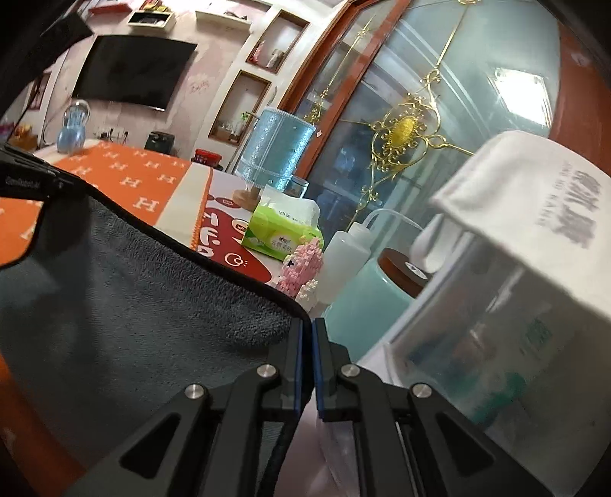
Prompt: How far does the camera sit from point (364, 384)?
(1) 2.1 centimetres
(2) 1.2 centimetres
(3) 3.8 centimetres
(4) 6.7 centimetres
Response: (4)

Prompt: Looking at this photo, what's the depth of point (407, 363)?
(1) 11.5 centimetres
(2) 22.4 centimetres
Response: (1)

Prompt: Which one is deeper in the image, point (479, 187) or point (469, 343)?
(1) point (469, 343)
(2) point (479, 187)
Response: (1)

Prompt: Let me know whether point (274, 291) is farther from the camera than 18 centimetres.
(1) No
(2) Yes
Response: (1)

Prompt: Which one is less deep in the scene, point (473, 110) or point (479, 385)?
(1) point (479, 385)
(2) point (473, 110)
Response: (1)

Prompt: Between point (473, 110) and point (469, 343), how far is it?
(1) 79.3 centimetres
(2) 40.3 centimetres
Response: (2)

